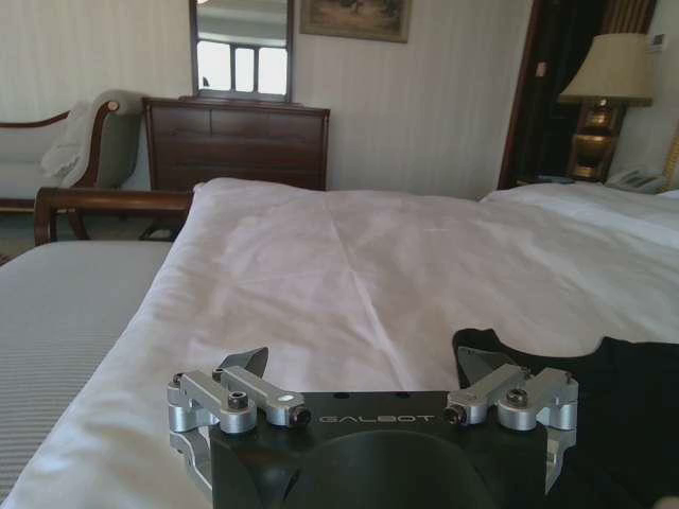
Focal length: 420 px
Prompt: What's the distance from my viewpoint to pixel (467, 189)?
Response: about 3.55 metres

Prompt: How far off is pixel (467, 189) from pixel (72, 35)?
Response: about 3.09 metres

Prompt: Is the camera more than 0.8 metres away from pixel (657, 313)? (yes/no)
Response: no

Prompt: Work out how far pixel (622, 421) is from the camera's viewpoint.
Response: about 0.37 metres

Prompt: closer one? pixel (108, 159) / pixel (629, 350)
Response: pixel (629, 350)

